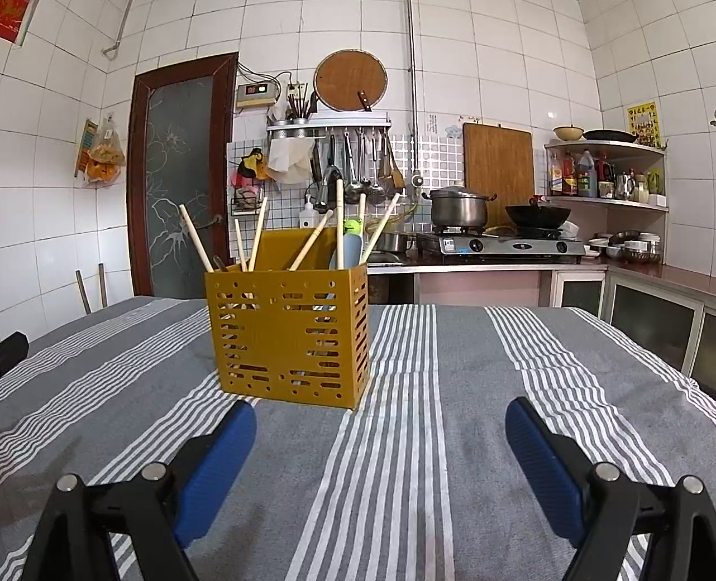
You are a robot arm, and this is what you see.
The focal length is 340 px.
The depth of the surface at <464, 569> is 13 centimetres.
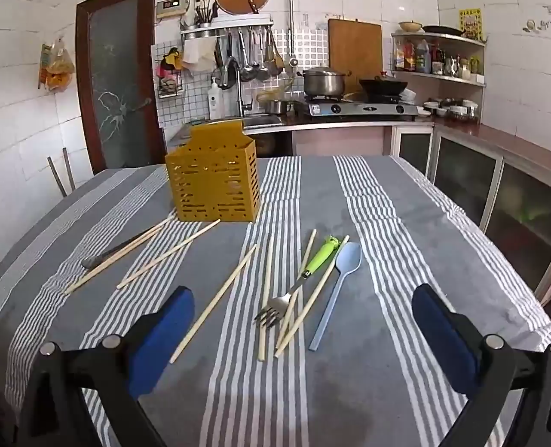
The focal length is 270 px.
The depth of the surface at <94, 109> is 146 centimetres.
